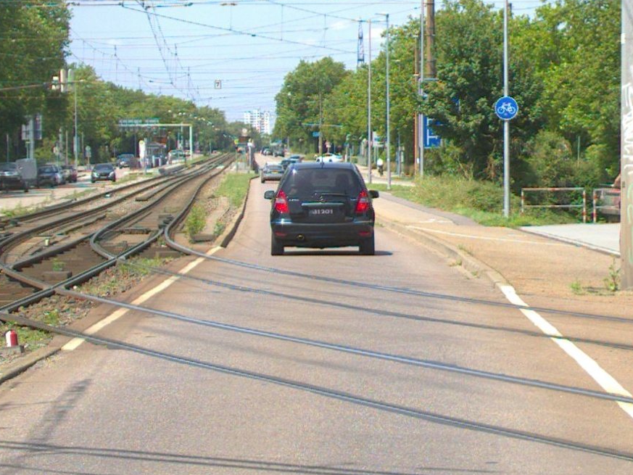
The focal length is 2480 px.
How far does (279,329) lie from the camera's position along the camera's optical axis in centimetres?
2246

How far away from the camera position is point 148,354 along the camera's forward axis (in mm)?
19797

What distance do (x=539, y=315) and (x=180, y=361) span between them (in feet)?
20.0

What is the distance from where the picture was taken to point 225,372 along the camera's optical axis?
1815 cm

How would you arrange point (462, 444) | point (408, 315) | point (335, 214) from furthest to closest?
point (335, 214) → point (408, 315) → point (462, 444)

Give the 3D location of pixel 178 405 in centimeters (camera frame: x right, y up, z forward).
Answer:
(-87, -105, 1568)

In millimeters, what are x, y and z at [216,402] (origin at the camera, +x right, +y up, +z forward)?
(-633, -1043, 15808)

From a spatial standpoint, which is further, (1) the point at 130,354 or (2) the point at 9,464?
(1) the point at 130,354

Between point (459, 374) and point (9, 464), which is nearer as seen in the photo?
point (9, 464)

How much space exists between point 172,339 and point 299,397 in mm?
5301

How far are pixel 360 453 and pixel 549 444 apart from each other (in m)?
1.09

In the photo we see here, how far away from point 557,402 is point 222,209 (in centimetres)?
3970

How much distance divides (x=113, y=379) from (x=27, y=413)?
2.40 m

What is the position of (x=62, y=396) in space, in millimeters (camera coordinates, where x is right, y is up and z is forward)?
(-1650, -1026, 16234)

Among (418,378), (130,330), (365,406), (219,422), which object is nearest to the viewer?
(219,422)

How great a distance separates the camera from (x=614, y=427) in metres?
14.4

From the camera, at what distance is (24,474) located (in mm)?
12305

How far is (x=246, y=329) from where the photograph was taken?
22493mm

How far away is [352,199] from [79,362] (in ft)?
71.7

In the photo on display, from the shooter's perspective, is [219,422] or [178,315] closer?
[219,422]

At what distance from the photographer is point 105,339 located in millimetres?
21529

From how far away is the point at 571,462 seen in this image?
12.8m

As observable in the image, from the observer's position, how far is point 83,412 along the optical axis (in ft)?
49.6
